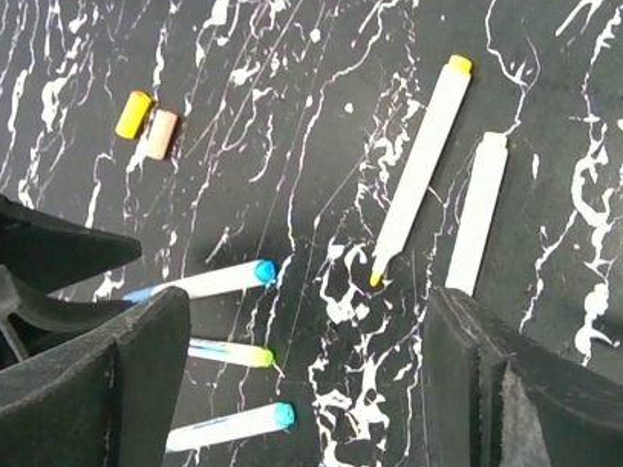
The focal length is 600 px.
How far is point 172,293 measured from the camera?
136 millimetres

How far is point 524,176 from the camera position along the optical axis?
25.2 cm

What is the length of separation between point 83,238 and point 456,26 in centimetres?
22.1

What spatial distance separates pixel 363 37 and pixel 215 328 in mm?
184

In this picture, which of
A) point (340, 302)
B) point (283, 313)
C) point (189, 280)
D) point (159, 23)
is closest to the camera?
point (340, 302)

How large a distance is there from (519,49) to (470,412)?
0.198 metres

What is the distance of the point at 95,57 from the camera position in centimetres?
44.7

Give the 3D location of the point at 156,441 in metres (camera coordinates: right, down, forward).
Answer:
(-0.031, 0.042, 0.123)

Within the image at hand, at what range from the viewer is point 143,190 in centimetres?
40.4

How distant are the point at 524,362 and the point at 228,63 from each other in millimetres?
309

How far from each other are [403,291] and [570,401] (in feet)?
0.689

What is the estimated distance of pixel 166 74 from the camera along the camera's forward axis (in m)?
0.398

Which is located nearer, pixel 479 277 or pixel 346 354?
pixel 479 277

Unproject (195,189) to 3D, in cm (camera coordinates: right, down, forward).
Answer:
(-7.1, -2.7, 37.4)

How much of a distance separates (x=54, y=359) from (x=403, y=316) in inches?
8.09

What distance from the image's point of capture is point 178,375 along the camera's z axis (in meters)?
0.140

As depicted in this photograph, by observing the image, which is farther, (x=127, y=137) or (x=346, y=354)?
(x=127, y=137)

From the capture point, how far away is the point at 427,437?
10.69 inches

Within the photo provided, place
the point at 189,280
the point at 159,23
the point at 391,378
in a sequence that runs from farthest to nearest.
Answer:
the point at 159,23 → the point at 189,280 → the point at 391,378

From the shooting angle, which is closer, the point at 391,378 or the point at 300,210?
the point at 391,378

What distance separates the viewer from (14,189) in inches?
19.87

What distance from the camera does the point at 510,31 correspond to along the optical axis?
0.260 m

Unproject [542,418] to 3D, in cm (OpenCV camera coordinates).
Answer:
(2.8, 2.2, 7.1)
